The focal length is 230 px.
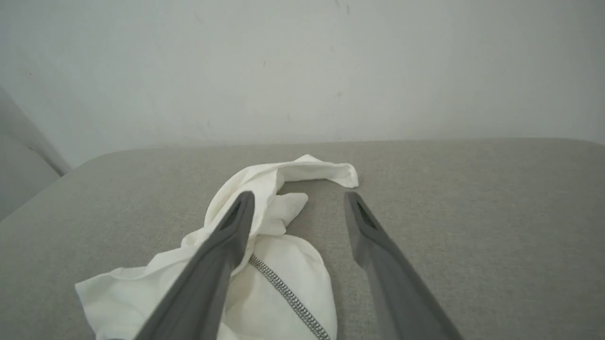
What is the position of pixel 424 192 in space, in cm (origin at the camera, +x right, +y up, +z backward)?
(14.5, -2.8, -27.5)

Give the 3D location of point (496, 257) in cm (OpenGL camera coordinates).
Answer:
(17.3, -7.8, -20.1)

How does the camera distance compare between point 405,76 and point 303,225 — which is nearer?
point 303,225

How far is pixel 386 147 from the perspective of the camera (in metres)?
0.37

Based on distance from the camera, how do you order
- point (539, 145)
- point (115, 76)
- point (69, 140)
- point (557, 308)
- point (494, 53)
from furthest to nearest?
point (69, 140) → point (115, 76) → point (494, 53) → point (539, 145) → point (557, 308)

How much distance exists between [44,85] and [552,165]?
1196 millimetres

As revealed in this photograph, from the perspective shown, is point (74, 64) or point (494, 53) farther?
point (74, 64)

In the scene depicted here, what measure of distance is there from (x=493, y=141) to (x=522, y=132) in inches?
8.02

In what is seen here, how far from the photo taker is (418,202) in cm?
26.2

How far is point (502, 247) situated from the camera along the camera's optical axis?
0.21 metres

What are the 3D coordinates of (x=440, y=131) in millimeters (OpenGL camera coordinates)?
(304, 83, -506)

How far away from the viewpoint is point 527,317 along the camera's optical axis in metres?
0.16

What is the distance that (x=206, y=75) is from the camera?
0.54 m

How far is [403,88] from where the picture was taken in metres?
0.46

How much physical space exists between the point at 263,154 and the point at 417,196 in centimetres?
25.1

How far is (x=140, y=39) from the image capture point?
0.51m

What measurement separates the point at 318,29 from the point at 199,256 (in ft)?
1.52

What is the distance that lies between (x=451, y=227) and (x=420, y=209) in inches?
1.30

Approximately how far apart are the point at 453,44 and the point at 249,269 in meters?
0.48

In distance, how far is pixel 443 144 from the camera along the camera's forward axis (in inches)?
14.15

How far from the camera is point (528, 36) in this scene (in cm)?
36.5

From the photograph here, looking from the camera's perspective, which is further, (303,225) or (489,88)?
(489,88)

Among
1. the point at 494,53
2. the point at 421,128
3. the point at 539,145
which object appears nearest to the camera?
the point at 539,145
